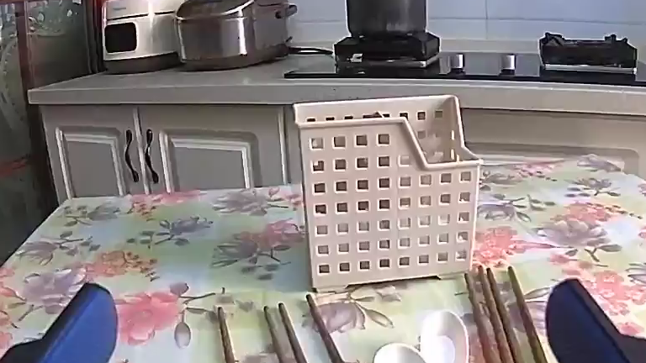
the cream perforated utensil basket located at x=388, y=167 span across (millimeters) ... 142
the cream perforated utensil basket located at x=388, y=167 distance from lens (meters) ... 0.402
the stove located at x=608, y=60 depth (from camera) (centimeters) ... 98.2
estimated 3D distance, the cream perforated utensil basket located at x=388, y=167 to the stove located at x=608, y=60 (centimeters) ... 81.7
